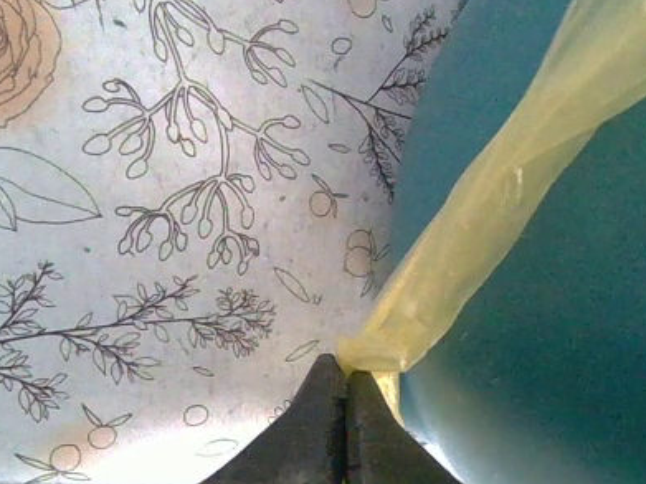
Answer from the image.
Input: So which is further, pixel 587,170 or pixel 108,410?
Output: Pixel 108,410.
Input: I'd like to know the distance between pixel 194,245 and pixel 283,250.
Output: 2.4 cm.
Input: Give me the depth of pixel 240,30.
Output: 16.1 cm.
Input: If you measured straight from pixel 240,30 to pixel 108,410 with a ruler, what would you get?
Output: 9.6 cm.
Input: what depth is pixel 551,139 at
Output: 12.9 cm.
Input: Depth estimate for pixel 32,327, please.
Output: 14.1 cm.
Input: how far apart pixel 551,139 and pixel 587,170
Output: 1.0 cm.
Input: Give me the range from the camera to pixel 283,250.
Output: 17.0 cm.
